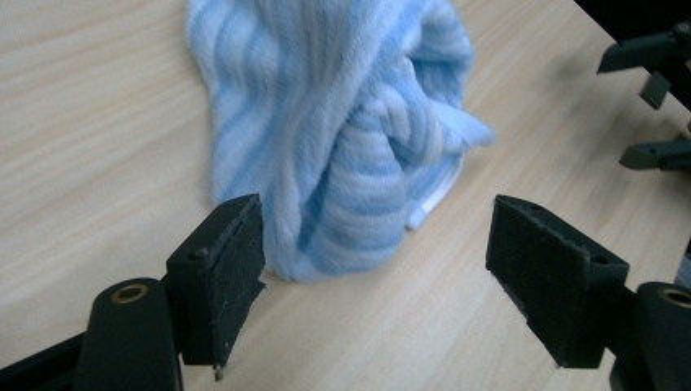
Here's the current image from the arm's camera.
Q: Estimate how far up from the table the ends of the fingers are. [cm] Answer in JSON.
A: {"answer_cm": 7.9}
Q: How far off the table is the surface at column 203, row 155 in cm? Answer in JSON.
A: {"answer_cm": 0.0}
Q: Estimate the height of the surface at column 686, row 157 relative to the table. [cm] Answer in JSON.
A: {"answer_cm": 5.5}
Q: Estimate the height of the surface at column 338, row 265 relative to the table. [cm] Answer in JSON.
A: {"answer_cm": 2.2}
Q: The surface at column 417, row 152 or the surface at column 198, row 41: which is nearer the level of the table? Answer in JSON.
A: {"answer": "surface at column 198, row 41"}
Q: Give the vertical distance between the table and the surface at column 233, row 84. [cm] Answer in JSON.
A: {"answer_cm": 1.7}
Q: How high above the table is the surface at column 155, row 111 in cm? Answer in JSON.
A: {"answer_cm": 0.0}
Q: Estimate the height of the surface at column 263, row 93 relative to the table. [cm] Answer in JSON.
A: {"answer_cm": 2.5}
